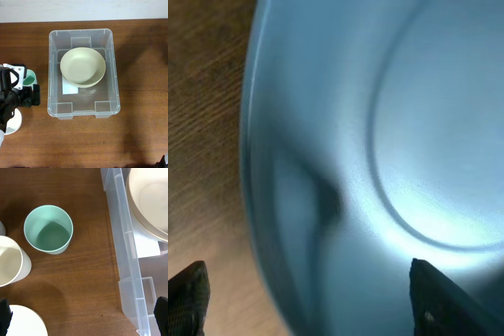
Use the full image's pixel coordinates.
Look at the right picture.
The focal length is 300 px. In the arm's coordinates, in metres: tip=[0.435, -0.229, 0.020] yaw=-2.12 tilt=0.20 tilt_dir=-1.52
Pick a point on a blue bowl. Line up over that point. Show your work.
Blue bowl: pixel (427, 140)
Going straight down, the gripper lands at: (292, 239)
Offset right in the picture ≈ 0.052 m
Offset up in the picture ≈ 0.036 m
Picture right, in the arm's axes = (cos(yaw), sin(yaw)) = (cos(-2.12), sin(-2.12)) = (-0.522, -0.853)
Picture up, in the arm's axes = (-sin(yaw), cos(yaw)) = (0.853, -0.522)
Move = offset right × picture right + offset up × picture up = 0.052 × (-0.522, -0.853) + 0.036 × (0.853, -0.522) = (0.004, -0.063) m
Target = tip + move = (0.435, -0.229) + (0.004, -0.063) = (0.439, -0.292) m
Length of the move = √(0.004² + (-0.063)²) = 0.063 m
Lined up before the move (within 0.02 m)? 0.063 ≥ 0.02, so no
